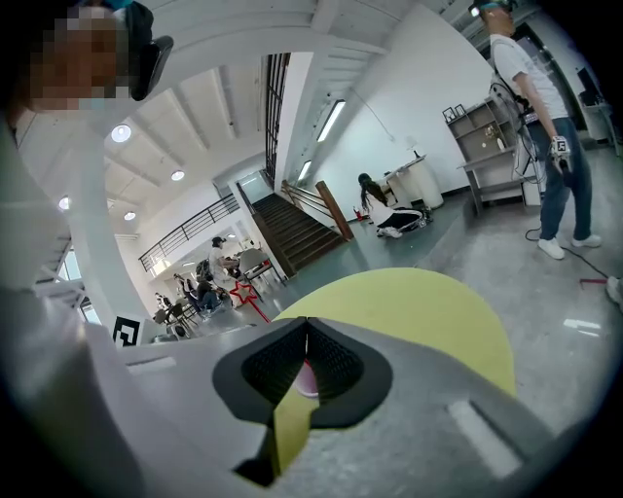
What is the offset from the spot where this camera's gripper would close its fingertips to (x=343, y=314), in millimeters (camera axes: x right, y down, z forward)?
(101, 145, 272)

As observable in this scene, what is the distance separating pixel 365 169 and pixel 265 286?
3394mm

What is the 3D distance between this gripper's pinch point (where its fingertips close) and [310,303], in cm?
44.4

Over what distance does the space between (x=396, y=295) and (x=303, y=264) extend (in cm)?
247.1

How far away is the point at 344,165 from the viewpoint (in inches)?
142.16

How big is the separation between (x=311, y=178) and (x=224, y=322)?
5450 mm

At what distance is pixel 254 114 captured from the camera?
501.5 centimetres

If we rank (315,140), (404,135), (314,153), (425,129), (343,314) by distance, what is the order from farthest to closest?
1. (314,153)
2. (315,140)
3. (404,135)
4. (425,129)
5. (343,314)

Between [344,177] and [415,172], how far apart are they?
2.418 metres

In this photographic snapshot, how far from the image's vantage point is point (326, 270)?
2.009m

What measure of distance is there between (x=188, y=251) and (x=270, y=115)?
19.874 ft

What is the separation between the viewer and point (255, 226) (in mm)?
2417

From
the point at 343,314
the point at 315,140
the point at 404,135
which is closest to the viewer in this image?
the point at 343,314

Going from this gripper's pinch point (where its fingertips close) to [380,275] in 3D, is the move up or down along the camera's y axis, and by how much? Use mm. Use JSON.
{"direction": "down", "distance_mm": 48}

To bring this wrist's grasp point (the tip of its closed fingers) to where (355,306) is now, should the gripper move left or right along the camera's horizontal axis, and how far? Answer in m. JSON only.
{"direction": "right", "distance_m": 0.137}

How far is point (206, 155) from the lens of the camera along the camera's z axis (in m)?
5.544

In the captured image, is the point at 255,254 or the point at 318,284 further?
the point at 255,254

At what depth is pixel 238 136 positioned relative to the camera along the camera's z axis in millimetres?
5891

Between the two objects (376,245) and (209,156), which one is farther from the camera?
(209,156)

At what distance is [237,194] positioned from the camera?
2789mm

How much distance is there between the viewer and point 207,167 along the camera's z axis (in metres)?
5.639

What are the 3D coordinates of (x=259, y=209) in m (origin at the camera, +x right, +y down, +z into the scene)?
(-1.794, -1.223, 5.026)

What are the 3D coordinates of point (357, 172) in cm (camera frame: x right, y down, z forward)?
(120.5, -177.6, 334.8)

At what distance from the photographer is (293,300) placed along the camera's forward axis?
1.689m

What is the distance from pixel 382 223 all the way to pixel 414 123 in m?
1.747

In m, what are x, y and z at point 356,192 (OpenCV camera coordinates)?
(1.304, -1.424, 3.806)

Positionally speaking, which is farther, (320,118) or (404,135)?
(320,118)
